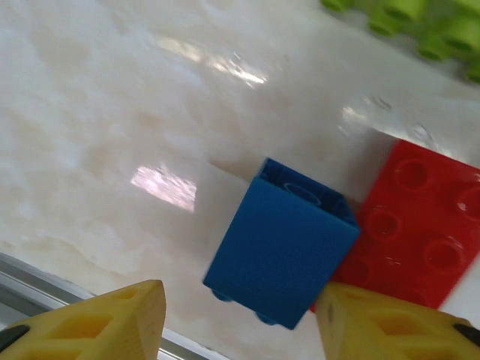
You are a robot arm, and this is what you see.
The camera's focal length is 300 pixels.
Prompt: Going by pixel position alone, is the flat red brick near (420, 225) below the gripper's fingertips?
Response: No.

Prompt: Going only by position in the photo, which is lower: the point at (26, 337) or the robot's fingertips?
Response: In the photo, the point at (26, 337) appears lower than the robot's fingertips.

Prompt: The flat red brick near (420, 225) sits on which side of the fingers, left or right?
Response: Right, no doubt.

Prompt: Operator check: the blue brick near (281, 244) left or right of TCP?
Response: For the blue brick near (281, 244), it's right.

